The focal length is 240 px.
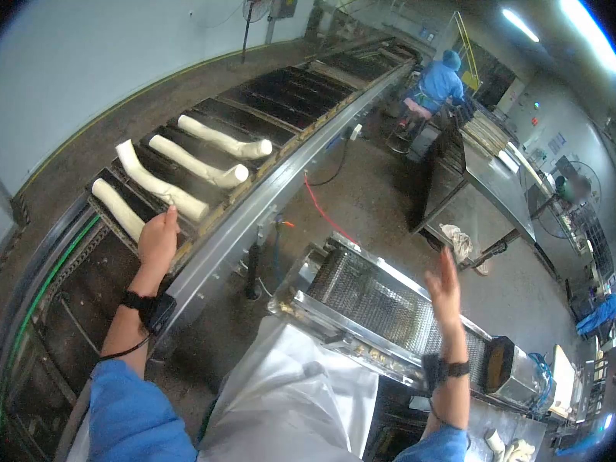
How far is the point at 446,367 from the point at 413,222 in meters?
1.53

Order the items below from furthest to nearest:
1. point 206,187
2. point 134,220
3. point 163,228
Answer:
point 206,187 > point 134,220 > point 163,228

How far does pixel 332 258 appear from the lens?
2.025 ft

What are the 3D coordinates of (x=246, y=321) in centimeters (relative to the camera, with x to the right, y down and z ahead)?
(-35.0, 51.5, 125.5)

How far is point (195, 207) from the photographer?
0.49 m

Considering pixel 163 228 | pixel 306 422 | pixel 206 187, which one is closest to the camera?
pixel 306 422

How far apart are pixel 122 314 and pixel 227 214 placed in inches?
12.75

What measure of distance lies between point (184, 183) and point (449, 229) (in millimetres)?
1891

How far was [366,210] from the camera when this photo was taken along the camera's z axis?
1779mm

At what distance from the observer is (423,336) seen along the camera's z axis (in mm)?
547

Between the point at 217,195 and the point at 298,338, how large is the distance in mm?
447

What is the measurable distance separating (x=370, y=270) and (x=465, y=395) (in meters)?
0.41

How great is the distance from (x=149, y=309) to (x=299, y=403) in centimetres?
35.6

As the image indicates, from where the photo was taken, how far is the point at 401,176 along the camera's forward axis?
2.00m

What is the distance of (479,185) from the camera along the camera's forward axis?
3.820 ft

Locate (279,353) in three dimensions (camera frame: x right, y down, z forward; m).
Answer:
(-0.072, 0.308, 0.539)

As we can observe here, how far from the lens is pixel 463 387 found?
27.8 centimetres

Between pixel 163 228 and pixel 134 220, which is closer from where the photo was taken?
pixel 163 228

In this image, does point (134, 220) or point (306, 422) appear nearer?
point (306, 422)

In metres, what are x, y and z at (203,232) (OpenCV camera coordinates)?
(-0.227, 0.001, 0.481)

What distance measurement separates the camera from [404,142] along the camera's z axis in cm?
233.5

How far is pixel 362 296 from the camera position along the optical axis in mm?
582
